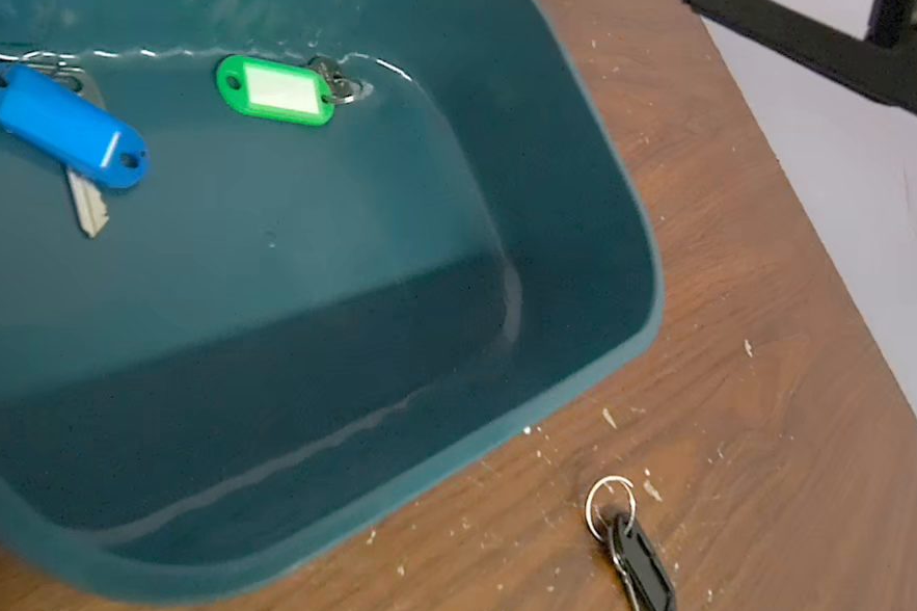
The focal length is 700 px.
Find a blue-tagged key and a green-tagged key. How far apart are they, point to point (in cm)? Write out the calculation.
Blue-tagged key: at (23, 98), depth ≈ 19.6 cm
Green-tagged key: at (266, 88), depth ≈ 26.0 cm
Offset in the image plane ≈ 6.2 cm
Depth offset = 26.0 - 19.6 = 6.4 cm
Total distance = sqrt(offset in the image plane^2 + depth offset^2) = sqrt(6.2^2 + 6.4^2) = 8.9 cm
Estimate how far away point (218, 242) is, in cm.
22.9
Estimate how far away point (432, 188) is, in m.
0.305
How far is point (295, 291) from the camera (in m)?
0.240
